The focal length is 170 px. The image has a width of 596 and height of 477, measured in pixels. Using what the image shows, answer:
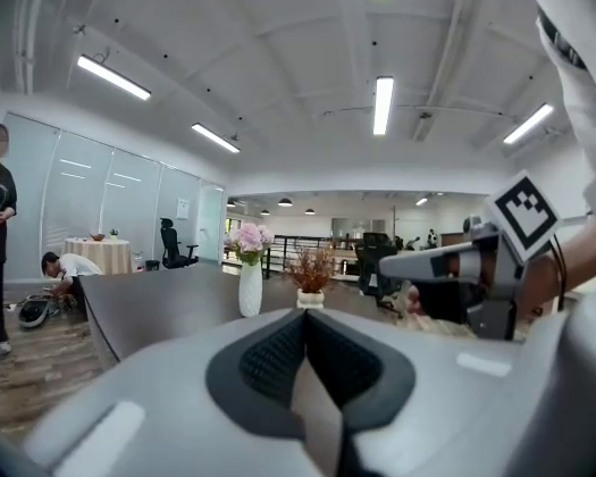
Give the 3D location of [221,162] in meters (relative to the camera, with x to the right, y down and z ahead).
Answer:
(-2.203, -2.145, 4.388)

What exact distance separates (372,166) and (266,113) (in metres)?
2.654

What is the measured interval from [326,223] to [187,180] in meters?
3.937

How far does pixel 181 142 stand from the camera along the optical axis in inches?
122.89

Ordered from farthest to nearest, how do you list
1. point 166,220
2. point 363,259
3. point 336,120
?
point 336,120 > point 166,220 > point 363,259

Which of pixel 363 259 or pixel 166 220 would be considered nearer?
pixel 363 259

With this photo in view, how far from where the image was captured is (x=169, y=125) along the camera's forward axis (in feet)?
9.014

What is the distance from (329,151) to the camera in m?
3.777

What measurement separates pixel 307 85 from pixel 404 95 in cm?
175.3

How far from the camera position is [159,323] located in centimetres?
38.6

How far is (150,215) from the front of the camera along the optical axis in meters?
2.788

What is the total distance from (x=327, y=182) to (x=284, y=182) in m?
1.111

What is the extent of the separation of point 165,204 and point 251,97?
2855 mm

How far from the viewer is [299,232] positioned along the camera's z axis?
529.2cm

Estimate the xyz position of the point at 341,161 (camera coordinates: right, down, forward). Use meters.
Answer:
(1.013, -1.784, 3.679)

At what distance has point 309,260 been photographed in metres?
0.547

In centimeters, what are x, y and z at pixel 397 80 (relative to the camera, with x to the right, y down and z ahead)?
(159.3, -247.0, 180.2)

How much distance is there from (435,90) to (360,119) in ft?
5.356

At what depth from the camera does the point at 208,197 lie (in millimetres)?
4213

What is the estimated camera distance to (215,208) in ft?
14.712

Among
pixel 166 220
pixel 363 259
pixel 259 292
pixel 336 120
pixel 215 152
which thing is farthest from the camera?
pixel 215 152

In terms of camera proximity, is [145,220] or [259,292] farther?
[145,220]

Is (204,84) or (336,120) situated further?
(336,120)
